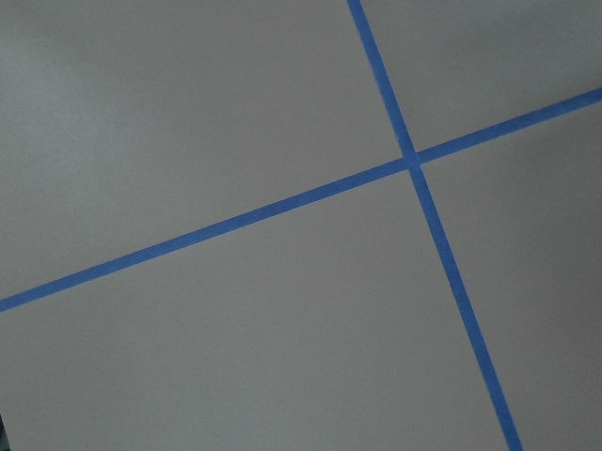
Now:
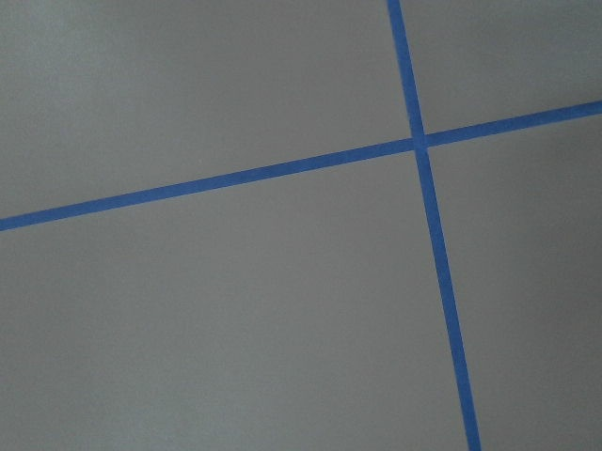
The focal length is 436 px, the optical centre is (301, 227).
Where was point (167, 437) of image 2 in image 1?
out of view
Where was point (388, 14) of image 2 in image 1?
[362, 45]
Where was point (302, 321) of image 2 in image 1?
[323, 355]
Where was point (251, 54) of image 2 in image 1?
[237, 101]
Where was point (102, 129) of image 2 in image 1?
[105, 192]
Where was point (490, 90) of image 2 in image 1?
[472, 101]
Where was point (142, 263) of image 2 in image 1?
[157, 318]
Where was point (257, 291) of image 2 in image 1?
[273, 330]
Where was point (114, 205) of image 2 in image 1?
[123, 264]
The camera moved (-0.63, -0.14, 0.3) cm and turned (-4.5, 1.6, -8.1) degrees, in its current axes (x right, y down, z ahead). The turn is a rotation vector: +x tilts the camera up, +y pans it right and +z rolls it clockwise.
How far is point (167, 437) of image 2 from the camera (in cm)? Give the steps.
In image 1: out of view, so can't triangulate
Estimated depth ~ 37.0 cm
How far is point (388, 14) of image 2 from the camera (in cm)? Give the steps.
In image 1: (362, 45)
Lens distortion: small
Corrected for the turn = (362, 45) rotated by (4.5, -1.6, 8.1) degrees = (380, 14)
Shift in x = 380 - 388 = -8 px, too small to triangulate
Estimated depth ~ 33.9 cm
